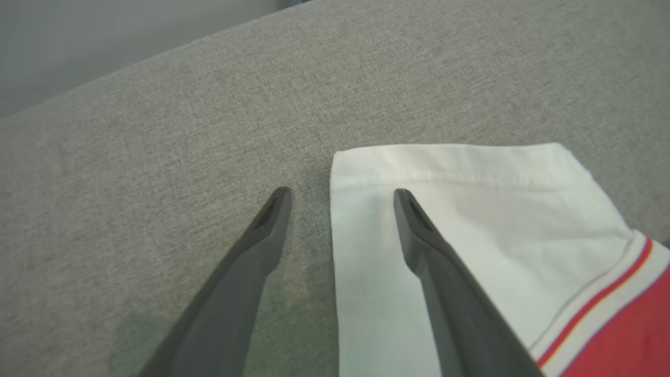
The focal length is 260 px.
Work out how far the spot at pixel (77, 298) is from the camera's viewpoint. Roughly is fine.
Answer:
9 cm.
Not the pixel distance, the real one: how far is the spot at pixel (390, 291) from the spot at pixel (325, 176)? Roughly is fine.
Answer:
5 cm.
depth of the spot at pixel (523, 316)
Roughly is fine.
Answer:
10 cm.
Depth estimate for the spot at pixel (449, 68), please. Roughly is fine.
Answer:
13 cm.
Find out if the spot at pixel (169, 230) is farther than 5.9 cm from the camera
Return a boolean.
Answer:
True
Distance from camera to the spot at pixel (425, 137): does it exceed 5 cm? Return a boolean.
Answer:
True
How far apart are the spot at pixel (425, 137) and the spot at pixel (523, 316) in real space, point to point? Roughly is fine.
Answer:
8 cm.
